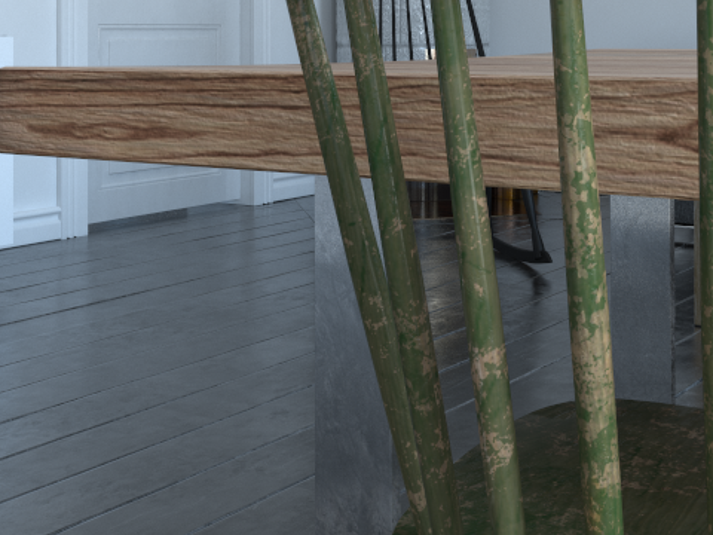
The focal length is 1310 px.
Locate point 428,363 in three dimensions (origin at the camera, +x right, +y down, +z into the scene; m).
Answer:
(0.04, 0.05, 0.71)

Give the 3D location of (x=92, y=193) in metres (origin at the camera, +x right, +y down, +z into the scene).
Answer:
(-0.99, -0.28, 5.07)

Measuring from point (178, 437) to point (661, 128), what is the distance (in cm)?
196

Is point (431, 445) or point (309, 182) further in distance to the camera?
point (309, 182)

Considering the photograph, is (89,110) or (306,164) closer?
(306,164)

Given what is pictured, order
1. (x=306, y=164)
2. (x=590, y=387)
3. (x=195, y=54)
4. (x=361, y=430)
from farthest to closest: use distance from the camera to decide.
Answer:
(x=195, y=54)
(x=361, y=430)
(x=306, y=164)
(x=590, y=387)

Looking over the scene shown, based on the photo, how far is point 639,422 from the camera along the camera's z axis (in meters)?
1.03

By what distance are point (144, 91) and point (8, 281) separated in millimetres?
3327

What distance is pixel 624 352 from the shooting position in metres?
1.65

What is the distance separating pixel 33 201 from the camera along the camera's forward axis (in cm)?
478

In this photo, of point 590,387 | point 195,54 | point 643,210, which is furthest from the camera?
point 195,54

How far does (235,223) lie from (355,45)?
455 cm

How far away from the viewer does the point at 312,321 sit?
11.4ft

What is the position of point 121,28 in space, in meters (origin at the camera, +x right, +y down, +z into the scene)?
(-0.91, -0.92, 5.08)

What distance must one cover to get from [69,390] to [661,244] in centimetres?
163

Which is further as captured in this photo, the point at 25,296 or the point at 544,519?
the point at 25,296

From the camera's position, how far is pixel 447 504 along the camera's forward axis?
0.74m

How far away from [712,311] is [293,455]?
1878 millimetres

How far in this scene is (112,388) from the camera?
9.45ft

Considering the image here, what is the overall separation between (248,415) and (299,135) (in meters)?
1.89

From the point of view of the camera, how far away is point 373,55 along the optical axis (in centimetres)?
67

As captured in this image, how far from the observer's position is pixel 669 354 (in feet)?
5.30

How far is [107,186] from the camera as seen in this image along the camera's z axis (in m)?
5.13
